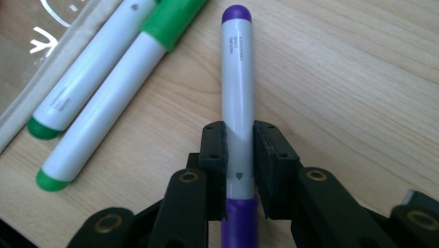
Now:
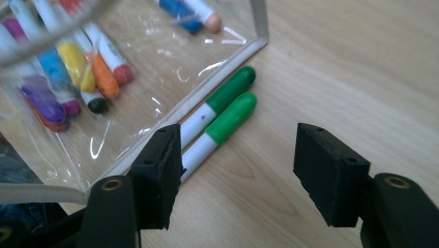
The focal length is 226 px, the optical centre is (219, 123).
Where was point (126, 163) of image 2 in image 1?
[33, 100]
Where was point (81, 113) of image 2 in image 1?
out of view
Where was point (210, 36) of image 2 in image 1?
out of view
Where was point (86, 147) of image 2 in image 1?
out of view
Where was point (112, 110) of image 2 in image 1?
out of view
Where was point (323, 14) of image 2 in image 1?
out of view
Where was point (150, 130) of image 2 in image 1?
[61, 46]
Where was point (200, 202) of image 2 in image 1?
[152, 138]
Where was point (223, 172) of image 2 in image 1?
[179, 91]
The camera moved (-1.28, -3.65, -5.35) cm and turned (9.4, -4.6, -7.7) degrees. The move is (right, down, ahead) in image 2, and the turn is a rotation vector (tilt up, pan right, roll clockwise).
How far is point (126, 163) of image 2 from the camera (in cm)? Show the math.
Match in image 1: (33, 100)
Lens distortion: small
Corrected for the turn = (33, 100) rotated by (-9.4, 4.6, 7.7) degrees = (65, 115)
Shift in x = 65 - 126 = -61 px
Pixels from centre = 65 - 219 = -154 px
Depth = (focal length × move right - pixels from centre × move ahead) / shift = (226 × (-1.28) - (-154) × (-5.35)) / (-61) = (-289.28 - 823.9) / (-61) = -1113.18 / (-61) = 18.2 cm
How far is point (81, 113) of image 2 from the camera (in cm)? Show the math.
Match in image 1: out of view, so can't triangulate
Estimated depth ≈ 20.3 cm
